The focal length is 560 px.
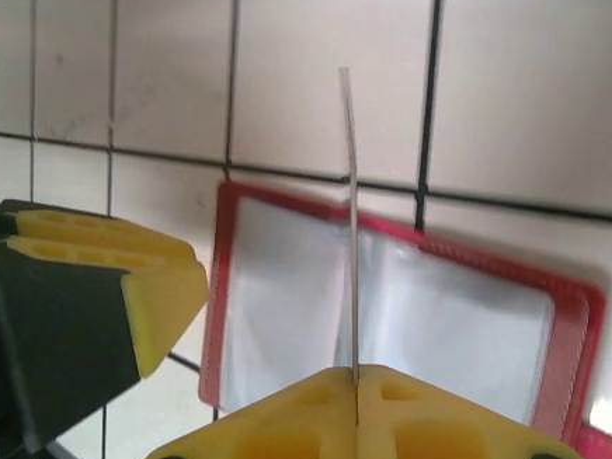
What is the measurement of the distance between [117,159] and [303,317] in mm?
159

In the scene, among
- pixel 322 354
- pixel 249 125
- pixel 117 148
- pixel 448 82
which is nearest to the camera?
pixel 448 82

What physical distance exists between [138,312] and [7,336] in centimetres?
3.4

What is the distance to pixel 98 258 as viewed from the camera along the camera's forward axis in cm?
17.9

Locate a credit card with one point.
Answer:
(354, 233)

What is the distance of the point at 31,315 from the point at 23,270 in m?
0.013

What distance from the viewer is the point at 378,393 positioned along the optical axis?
0.080 meters

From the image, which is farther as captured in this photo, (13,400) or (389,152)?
(389,152)

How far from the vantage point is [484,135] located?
0.168 m

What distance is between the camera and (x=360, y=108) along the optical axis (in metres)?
0.198

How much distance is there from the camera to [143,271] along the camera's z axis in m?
0.177

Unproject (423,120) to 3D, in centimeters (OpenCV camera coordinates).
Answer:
(3.9, -3.7, 18.2)

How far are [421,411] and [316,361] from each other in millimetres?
140

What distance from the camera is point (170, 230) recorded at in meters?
0.282

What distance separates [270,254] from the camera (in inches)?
9.03

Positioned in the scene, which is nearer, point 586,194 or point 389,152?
point 586,194

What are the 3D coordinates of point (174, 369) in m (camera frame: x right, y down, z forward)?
(-0.066, 0.071, 0.291)

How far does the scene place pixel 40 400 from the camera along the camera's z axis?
0.167 m
